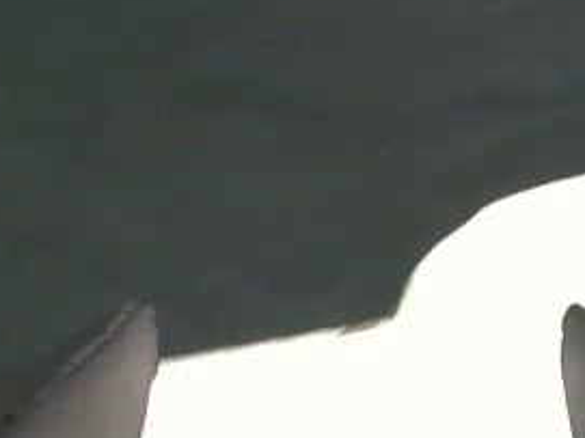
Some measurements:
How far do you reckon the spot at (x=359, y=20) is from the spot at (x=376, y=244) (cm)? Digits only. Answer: 8.9
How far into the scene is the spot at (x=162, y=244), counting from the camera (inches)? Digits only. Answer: 13.4
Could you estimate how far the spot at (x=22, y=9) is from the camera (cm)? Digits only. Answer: 30.5
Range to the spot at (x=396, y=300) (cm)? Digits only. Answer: 35.0
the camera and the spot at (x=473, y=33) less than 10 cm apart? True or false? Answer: False.
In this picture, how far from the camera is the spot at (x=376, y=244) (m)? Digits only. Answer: 0.341
